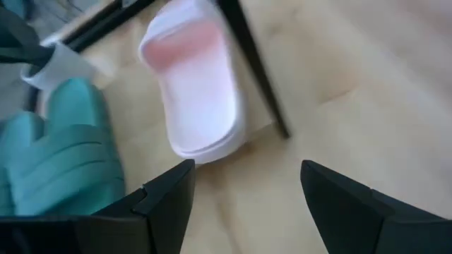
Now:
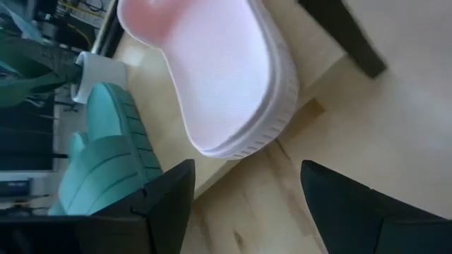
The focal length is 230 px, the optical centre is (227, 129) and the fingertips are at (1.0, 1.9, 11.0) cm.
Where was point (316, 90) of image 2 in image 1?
[254, 137]
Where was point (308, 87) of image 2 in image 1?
[250, 133]
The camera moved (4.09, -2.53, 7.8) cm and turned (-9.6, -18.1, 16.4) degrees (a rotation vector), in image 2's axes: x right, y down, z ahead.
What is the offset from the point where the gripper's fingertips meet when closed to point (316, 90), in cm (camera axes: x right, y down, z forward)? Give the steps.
In image 1: (254, 137)
Lens distortion: small, but the shift is too small to rely on once the turn is undone
Depth ≈ 13.9 cm
Right of the camera = (x - centre x) * depth / focal length = (316 - 227) * 13.9 / 230 = 5.4 cm
Down from the camera = (y - centre y) * depth / focal length = (90 - 129) * 13.9 / 230 = -2.4 cm
Offset = (right, down, depth) - fingertips = (5.4, -2.4, 13.9) - (1.0, 1.9, 11.0) = (4.4, -4.3, 2.9) cm
Would the fingertips close on that exact spot? no
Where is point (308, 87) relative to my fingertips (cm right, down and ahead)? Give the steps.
In image 1: (250, 133)
Lens distortion: small
Without the rotation = (250, 133) rotated by (9.6, 18.1, -16.4) degrees = (323, 75)
Disparity in x = 323 - 308 = 15 px
Pixels from centre = 323 - 227 = 96 px
Depth = (focal length * move right - pixels from centre * move ahead) / disparity = (230 * 4.09 - 96 * 7.8) / 15 = (940.7 - 748.8) / 15 = 191.9 / 15 = 12.8 cm
Right of the camera = (x - centre x) * depth / focal length = (308 - 227) * 12.8 / 230 = 4.5 cm
Down from the camera = (y - centre y) * depth / focal length = (87 - 129) * 12.8 / 230 = -2.3 cm
Offset = (right, down, depth) - fingertips = (4.5, -2.3, 12.8) - (1.0, 1.9, 11.0) = (3.5, -4.2, 1.8) cm
Would the fingertips close on that exact spot? no
